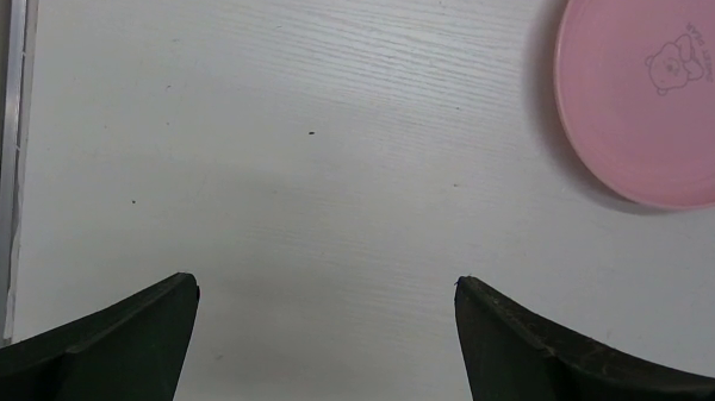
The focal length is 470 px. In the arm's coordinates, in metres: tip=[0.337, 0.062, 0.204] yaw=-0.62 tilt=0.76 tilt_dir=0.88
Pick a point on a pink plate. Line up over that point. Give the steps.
Pink plate: at (644, 38)
Where the gripper would land: (317, 223)
Error right in the picture: about 0.229 m
Error up in the picture: about 0.129 m
Picture right, in the arm's axes = (cos(yaw), sin(yaw)) = (cos(-0.62), sin(-0.62)) = (0.814, -0.581)
Picture up, in the arm's axes = (-sin(yaw), cos(yaw)) = (0.581, 0.814)
Move = error right * picture right + error up * picture up = 0.229 * (0.814, -0.581) + 0.129 * (0.581, 0.814) = (0.261, -0.028) m
Target = tip + move = (0.337, 0.062) + (0.261, -0.028) = (0.598, 0.034) m
Distance to move = sqrt(0.261^2 + (-0.028)^2) = 0.262 m
Lined up to begin with (within 0.02 m)? 0.262 >= 0.02, so no
